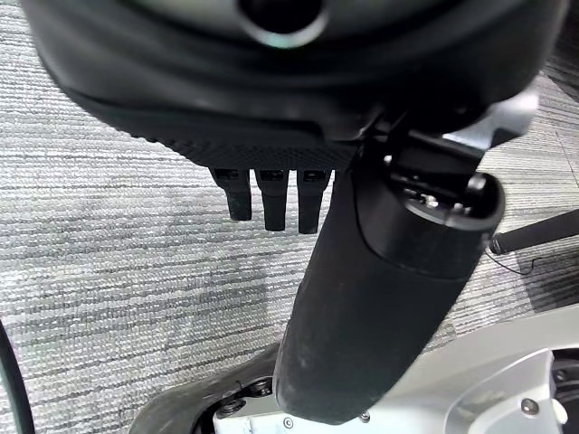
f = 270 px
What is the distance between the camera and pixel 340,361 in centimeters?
7.4
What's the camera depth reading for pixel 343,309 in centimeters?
6.4
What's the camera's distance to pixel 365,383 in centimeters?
7.8
